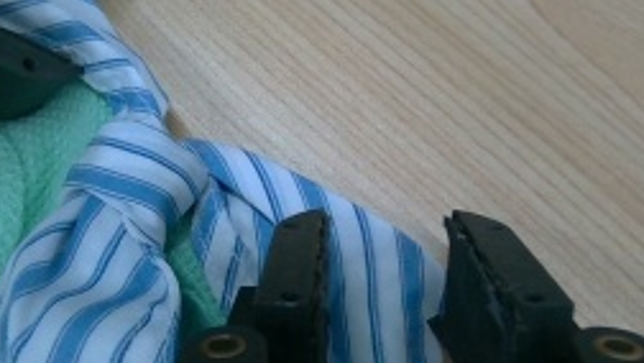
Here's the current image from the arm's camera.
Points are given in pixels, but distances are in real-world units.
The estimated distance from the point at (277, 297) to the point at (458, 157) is 6.9 centimetres.
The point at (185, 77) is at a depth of 13.8 centimetres.
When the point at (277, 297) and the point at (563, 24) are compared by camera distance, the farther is the point at (563, 24).
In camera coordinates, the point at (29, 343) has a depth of 8.4 centimetres.
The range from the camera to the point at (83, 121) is 13.2 centimetres.
